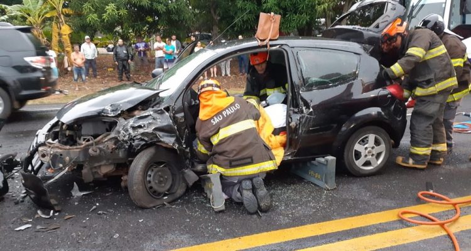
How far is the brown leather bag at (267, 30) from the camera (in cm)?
402.7
